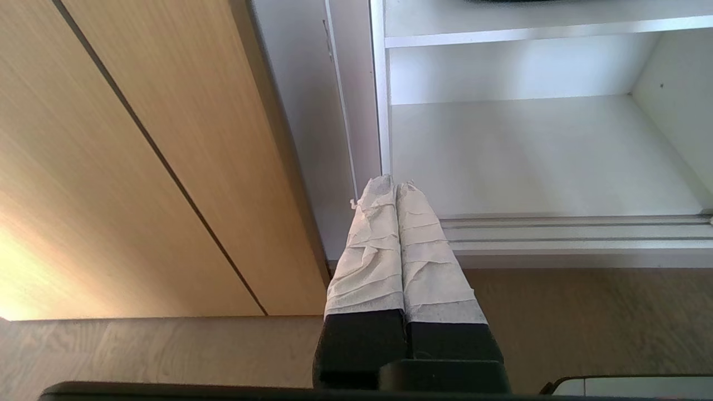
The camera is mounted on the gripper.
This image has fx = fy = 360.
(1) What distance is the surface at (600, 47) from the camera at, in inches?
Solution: 41.0 inches.
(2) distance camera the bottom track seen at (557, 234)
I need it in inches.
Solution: 33.9 inches.
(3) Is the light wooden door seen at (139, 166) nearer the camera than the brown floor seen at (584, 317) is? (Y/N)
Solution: Y.
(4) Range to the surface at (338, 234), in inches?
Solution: 30.7 inches.
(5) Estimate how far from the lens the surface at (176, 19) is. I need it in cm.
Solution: 34.0 centimetres.
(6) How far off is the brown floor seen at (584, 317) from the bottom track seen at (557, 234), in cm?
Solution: 19.1 centimetres.
